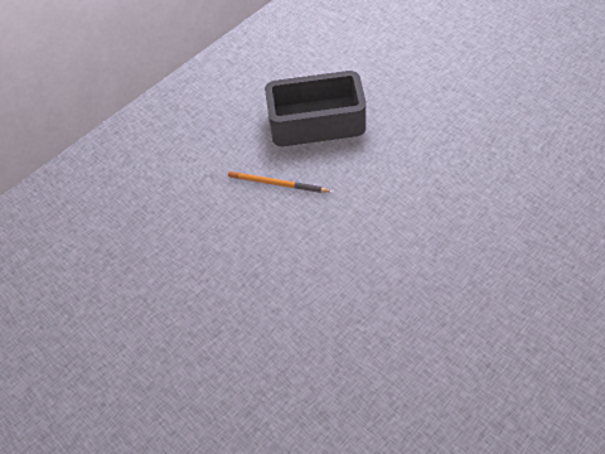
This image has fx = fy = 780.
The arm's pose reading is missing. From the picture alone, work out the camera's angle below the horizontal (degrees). 56°
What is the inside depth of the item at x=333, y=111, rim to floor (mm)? 38 mm
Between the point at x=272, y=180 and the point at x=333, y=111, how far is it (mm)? 113 mm
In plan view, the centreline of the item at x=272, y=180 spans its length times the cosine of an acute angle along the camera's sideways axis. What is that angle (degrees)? 14°
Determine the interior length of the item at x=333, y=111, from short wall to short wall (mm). 104 mm
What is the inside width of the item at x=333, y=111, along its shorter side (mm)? 52 mm
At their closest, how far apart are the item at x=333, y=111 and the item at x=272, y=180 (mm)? 54 mm
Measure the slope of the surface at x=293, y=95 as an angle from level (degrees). 90°
